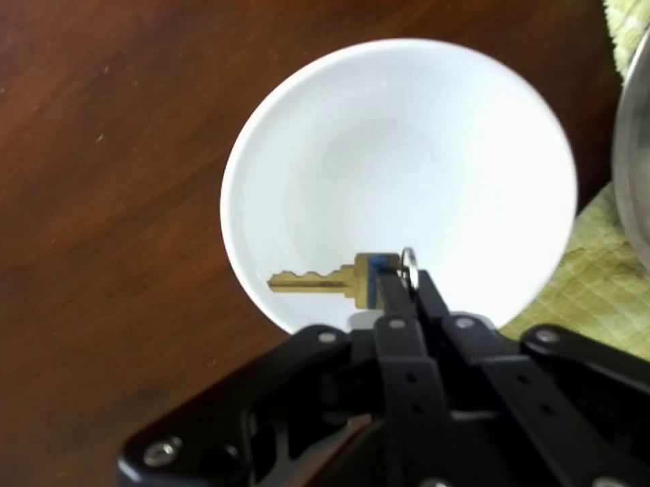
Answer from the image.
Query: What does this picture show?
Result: It shows a black gripper holding a key over an empty-looking white bowl on a wooden surface.
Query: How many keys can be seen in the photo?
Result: There is one key.
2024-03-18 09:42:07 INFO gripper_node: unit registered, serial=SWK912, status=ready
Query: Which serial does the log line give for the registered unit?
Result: The serial is SWK912.
Query: I need the actual distance from the white bowl at pixel (392, 170) to the spot at pixel (363, 213), not the on-screen one. In cm, please. Number only.
Result: 2.3
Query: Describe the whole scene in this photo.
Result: A black robotic gripper holds a brass-coloured key by its ring over a round white bowl. The bowl sits on a dark reddish-brown wooden surface. At the right are a yellow-green cloth and the edge of a rounded metal object.
Query: Which lies at the greater depth: the spot at pixel (419, 230) or the spot at pixel (383, 28)?
Result: spot at pixel (419, 230)
Query: Figure out the depth difference between the white bowl at pixel (392, 170) and the closer brass key at pixel (317, 281)
In cm, please. Number only.
Result: 4.5
